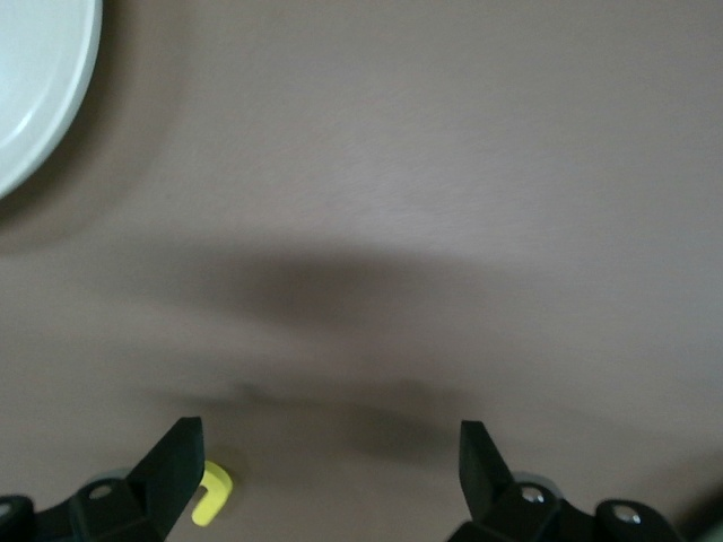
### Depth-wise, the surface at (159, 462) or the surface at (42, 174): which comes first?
Going with the surface at (159, 462).

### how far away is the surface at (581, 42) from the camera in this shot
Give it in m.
The surface at (581, 42) sits about 0.188 m away.

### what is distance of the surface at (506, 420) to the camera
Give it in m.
0.202 m from the camera.

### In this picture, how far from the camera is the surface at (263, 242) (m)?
0.197 m or so.

